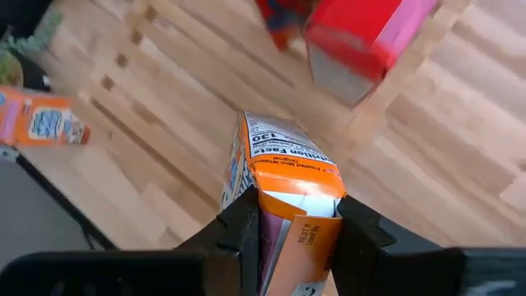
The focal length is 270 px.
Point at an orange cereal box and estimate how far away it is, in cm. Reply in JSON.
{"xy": [39, 122], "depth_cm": 37.9}
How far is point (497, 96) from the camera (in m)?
0.35
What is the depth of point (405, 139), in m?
0.37
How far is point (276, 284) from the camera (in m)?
0.08
